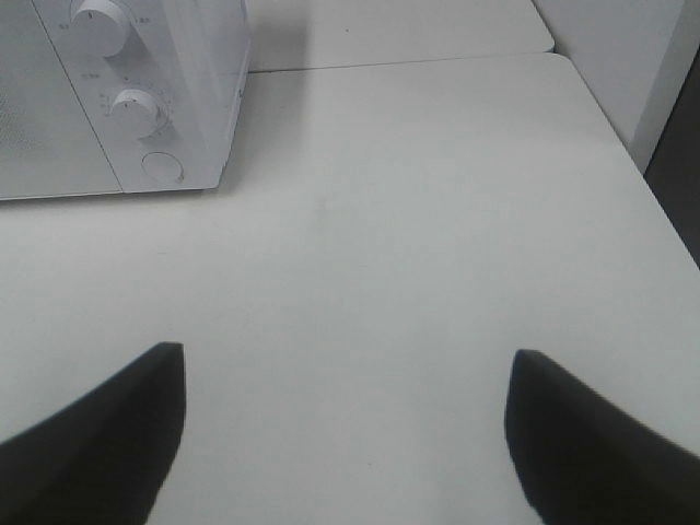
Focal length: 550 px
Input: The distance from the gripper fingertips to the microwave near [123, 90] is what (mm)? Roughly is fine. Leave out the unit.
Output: 406
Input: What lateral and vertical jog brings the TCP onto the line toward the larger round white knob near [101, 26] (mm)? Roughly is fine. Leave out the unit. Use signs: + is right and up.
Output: [-171, +76]
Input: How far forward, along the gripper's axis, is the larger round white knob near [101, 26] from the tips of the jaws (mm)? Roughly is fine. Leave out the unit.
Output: 326
